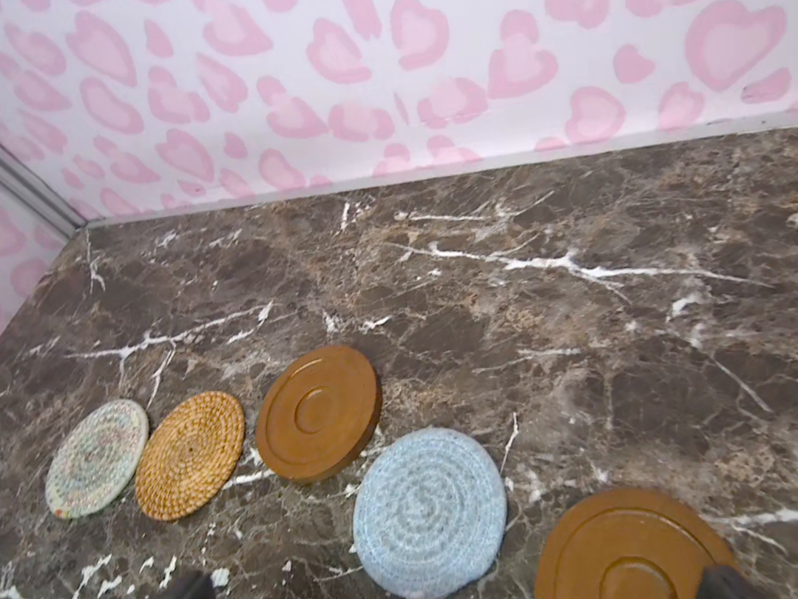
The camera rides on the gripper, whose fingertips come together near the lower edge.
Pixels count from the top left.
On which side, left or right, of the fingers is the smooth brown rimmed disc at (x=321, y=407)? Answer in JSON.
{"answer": "left"}
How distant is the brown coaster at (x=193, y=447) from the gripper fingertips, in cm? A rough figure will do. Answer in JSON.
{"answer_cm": 41}
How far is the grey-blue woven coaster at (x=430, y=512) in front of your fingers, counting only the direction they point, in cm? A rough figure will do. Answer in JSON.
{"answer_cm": 18}
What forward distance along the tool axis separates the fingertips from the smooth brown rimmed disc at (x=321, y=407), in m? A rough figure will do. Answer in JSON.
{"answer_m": 0.27}
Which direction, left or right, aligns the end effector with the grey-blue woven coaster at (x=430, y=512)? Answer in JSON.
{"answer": "left"}
